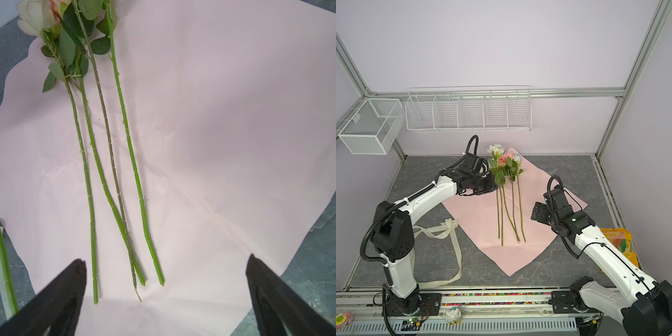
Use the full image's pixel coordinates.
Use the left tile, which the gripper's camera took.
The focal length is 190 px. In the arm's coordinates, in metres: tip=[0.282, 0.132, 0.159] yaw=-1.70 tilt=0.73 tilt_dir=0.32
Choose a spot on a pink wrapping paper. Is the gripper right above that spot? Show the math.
Pink wrapping paper: at (243, 116)
Going straight down, the gripper lands at: (207, 227)
Gap right in the picture: about 0.049 m
Gap up in the picture: about 0.124 m
Picture right, in the arm's axes = (cos(yaw), sin(yaw)) = (cos(-1.70), sin(-1.70)) = (-0.129, -0.992)
Picture up, in the arm's axes = (-sin(yaw), cos(yaw)) = (0.992, -0.129)
Move = gap right * picture right + gap up * picture up = 0.049 * (-0.129, -0.992) + 0.124 * (0.992, -0.129) = (0.117, -0.065) m
Target = tip + move = (0.282, 0.132) + (0.117, -0.065) = (0.399, 0.067) m
Distance to move = sqrt(0.117^2 + (-0.065)^2) = 0.134 m
Lined up (within 0.02 m)? 0.134 >= 0.02, so no
